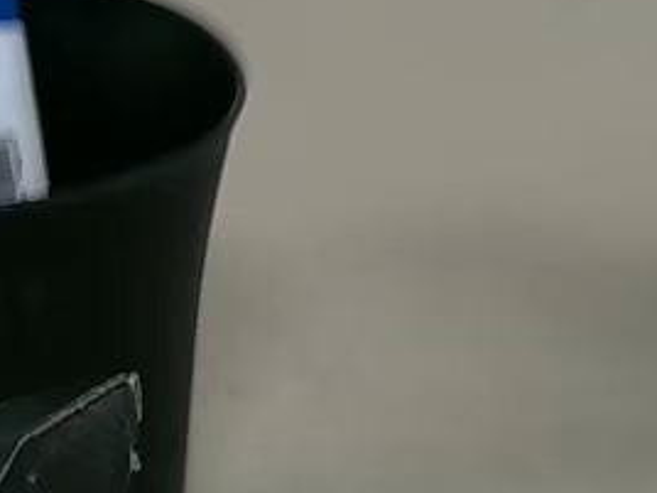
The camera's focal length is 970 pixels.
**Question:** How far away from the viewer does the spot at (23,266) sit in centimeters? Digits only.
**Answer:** 14.8

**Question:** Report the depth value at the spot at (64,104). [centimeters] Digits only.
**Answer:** 20.3

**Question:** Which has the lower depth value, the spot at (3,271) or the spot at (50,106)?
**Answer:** spot at (3,271)

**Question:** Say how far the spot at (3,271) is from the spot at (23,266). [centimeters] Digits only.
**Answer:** 0.3

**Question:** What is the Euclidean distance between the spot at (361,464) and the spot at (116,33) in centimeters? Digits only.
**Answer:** 13.1

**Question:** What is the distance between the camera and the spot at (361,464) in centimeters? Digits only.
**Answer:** 26.1

